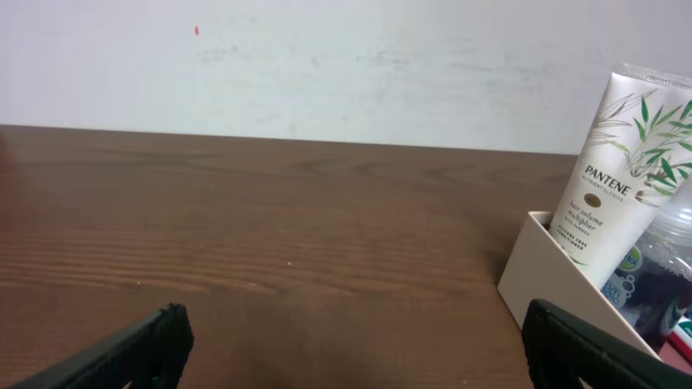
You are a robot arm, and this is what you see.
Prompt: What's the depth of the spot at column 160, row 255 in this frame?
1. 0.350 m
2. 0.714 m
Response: 1.

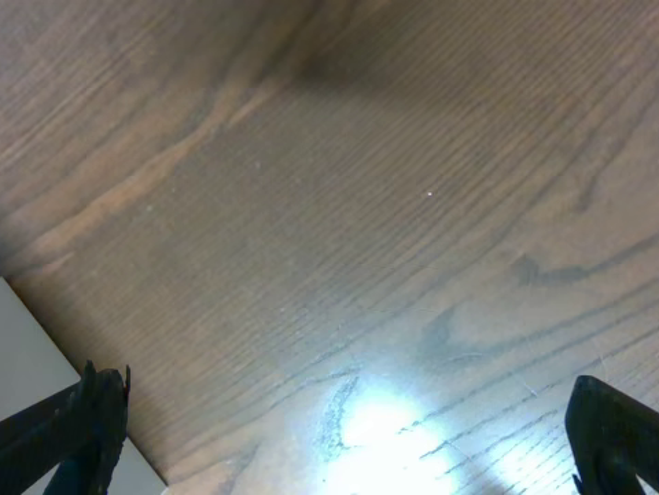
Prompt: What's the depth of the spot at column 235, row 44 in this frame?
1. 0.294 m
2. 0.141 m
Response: 1.

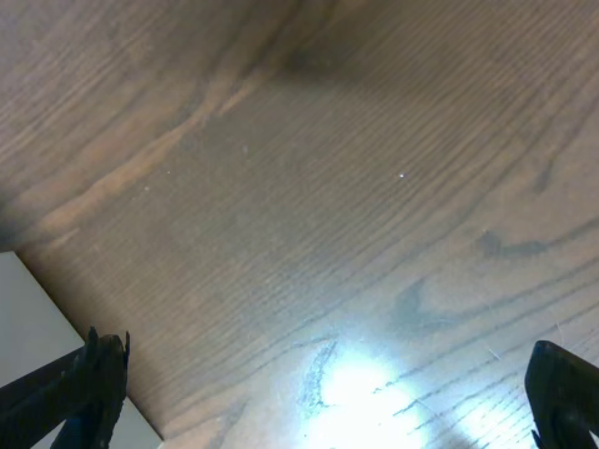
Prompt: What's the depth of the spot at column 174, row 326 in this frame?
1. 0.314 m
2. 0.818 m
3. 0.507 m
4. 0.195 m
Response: 1.

